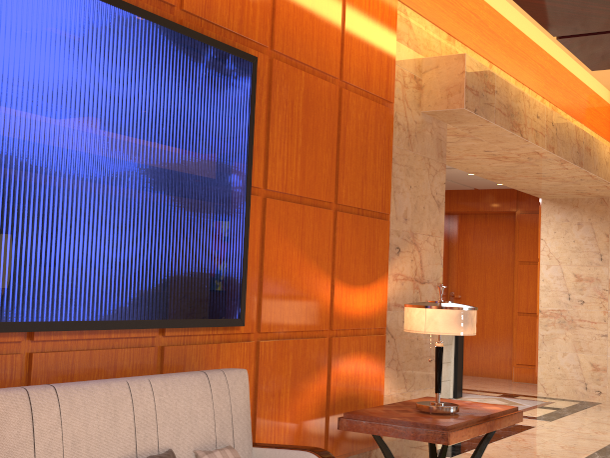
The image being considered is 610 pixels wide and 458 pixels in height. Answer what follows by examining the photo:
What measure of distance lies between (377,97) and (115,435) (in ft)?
11.1

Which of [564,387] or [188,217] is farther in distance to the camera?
[564,387]

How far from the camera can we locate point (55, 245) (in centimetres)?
360

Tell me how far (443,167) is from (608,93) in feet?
19.0

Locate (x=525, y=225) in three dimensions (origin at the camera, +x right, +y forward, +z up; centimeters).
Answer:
(348, 1397, 6)

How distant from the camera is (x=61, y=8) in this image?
3618 mm

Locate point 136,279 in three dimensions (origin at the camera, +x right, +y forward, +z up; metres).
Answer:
(-0.76, 4.00, -0.23)

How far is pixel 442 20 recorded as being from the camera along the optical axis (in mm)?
7148

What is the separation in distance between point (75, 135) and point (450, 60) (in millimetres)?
3791

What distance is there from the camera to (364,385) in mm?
5965

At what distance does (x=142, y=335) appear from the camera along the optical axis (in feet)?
13.5

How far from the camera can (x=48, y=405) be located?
3.31 m

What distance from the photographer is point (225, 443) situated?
4.12 meters

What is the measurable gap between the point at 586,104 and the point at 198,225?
7847mm

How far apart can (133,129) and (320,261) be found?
185 centimetres

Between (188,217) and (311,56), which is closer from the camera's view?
(188,217)

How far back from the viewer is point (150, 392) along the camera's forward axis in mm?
3774

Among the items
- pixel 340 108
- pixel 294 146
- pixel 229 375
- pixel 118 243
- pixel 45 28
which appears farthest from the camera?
pixel 340 108

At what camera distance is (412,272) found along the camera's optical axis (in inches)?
264

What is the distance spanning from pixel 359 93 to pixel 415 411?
6.93ft

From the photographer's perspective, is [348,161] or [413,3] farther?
[413,3]

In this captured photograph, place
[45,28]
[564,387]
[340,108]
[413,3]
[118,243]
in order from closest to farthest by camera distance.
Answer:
[45,28] → [118,243] → [340,108] → [413,3] → [564,387]

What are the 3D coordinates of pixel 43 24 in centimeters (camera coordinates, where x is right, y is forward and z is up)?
(-105, 354, 82)
